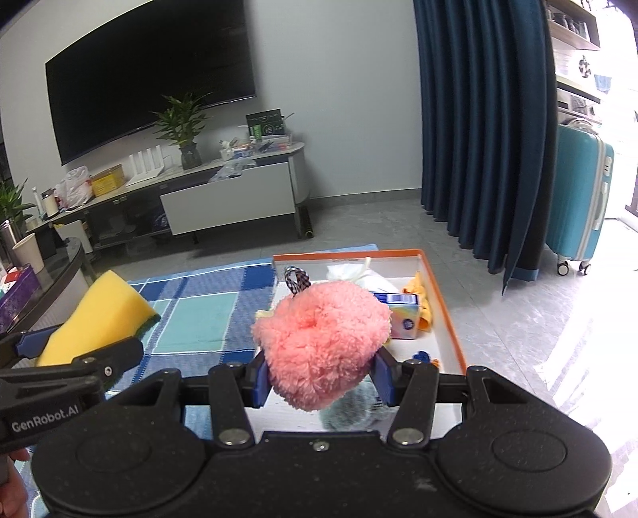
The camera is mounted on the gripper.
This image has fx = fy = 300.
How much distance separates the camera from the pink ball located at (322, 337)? The camera is 11.4 cm from the pink ball located at (322, 337).
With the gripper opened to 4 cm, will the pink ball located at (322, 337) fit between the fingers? no
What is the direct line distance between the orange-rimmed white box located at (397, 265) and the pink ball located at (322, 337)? approx 35.2 cm
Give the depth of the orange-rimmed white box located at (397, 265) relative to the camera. 44.3 cm, roughly.
